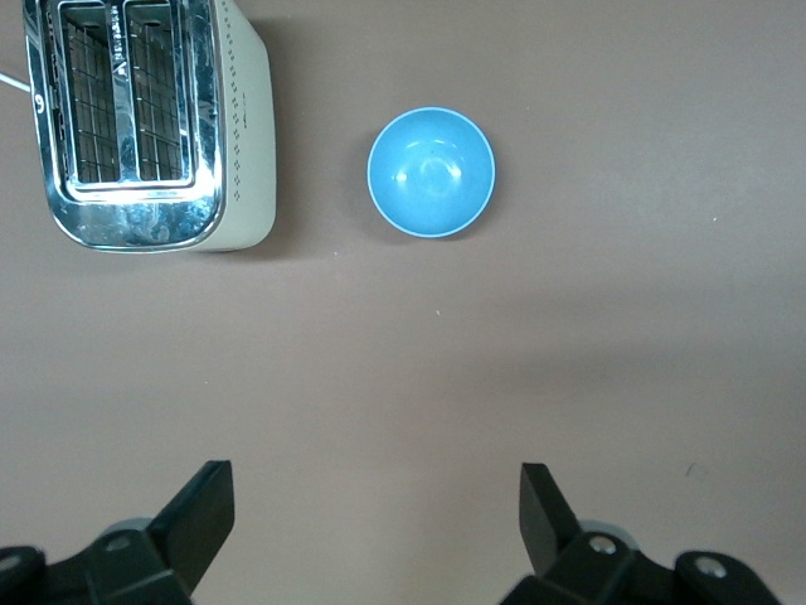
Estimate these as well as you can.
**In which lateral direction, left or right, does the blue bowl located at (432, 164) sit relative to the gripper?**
The answer is right.

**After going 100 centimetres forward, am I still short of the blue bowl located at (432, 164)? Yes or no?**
no

